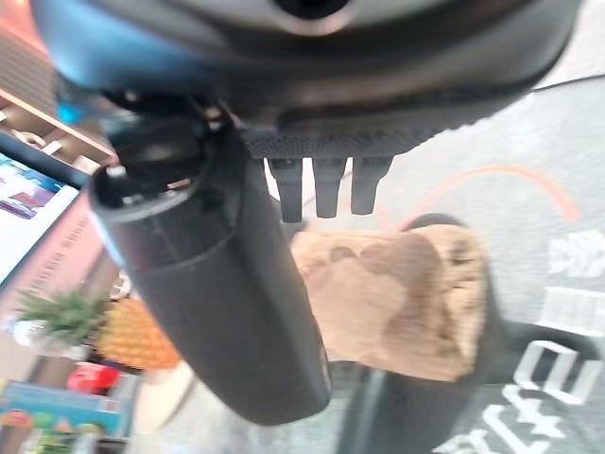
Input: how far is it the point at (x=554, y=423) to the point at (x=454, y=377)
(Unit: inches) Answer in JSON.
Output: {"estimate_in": 1.7}
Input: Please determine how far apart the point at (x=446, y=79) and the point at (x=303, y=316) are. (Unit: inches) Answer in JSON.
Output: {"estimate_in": 2.5}
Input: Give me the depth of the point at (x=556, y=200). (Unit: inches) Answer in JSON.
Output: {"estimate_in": 6.5}
